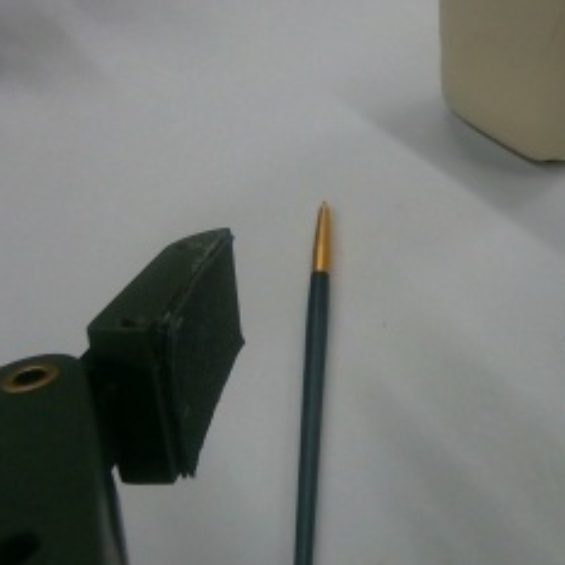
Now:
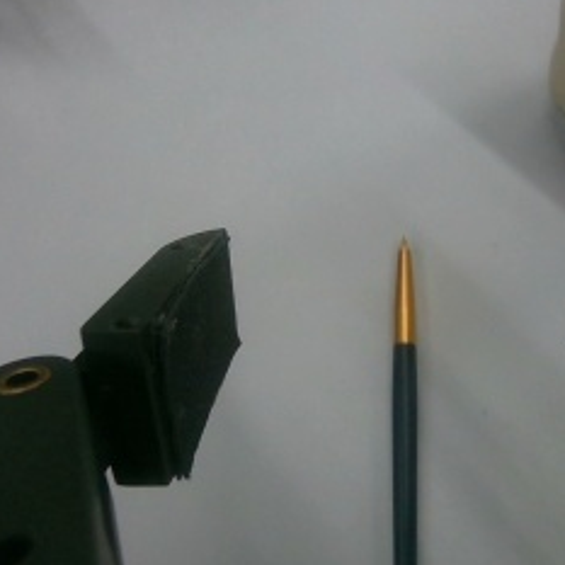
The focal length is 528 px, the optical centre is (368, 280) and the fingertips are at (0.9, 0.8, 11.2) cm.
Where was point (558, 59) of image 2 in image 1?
[444, 63]
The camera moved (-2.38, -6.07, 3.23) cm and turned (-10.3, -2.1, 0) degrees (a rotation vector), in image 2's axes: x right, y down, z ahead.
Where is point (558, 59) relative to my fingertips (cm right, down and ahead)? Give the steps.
Same point in image 1: (444, 63)
Lens distortion: small
Corrected for the turn = (444, 63) rotated by (10.3, 2.1, 0) degrees = (472, -60)
Disparity in y = -60 - 59 = -119 px
Pixels from centre = -60 - 280 = -340 px
Depth = (focal length * move down - pixels from centre * move ahead) / disparity = (528 * (-6.07) - (-340) * 3.23) / (-119) = (-3204.96 - (-1098.2)) / (-119) = -2106.76 / (-119) = 17.7 cm
Right of the camera = (x - centre x) * depth / focal length = (558 - 368) * 17.7 / 528 = 6.4 cm
Down from the camera = (y - centre y) * depth / focal length = (59 - 280) * 17.7 / 528 = -7.4 cm
From the fingertips = (right, down, depth) - fingertips = (6.4, -7.4, 17.7) - (0.9, 0.8, 11.2) = (5.5, -8.2, 6.5) cm
Between the fingers? no
